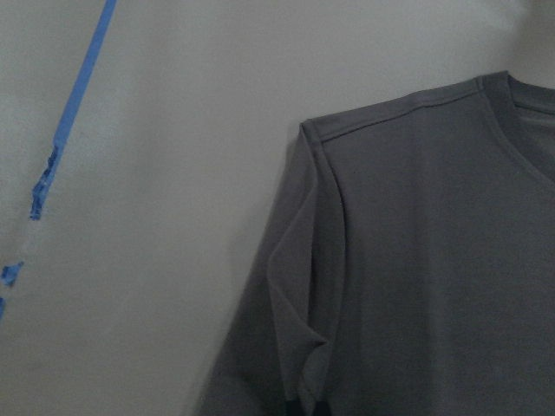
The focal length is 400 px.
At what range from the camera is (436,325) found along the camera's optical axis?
226mm

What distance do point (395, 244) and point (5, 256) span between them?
236 mm

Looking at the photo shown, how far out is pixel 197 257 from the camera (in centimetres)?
24.3

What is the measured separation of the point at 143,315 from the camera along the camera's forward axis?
0.228 metres

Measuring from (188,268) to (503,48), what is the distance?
293 millimetres

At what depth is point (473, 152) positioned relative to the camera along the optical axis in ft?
0.902

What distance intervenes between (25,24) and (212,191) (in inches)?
8.81

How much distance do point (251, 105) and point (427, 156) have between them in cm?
12.8

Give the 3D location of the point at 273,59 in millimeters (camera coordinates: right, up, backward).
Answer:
(-3, 117, -311)

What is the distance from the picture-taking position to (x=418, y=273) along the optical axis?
0.239 metres

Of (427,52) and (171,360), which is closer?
(171,360)

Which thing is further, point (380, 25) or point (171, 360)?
point (380, 25)

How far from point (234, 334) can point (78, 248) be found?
0.110 m

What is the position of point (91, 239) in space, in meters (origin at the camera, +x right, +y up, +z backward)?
(-0.115, -0.018, -0.248)

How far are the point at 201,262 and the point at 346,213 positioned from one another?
9.5 cm

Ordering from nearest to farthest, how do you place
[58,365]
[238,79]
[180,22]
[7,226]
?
[58,365] → [7,226] → [238,79] → [180,22]

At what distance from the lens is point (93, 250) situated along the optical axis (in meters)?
0.245

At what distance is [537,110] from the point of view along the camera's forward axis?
0.290 meters

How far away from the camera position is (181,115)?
28.8 centimetres

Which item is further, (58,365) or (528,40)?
(528,40)

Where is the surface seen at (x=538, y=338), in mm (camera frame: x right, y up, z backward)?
(145, -71, -224)

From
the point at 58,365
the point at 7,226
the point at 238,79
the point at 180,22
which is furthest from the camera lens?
the point at 180,22

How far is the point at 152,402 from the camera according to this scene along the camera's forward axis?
8.26 inches
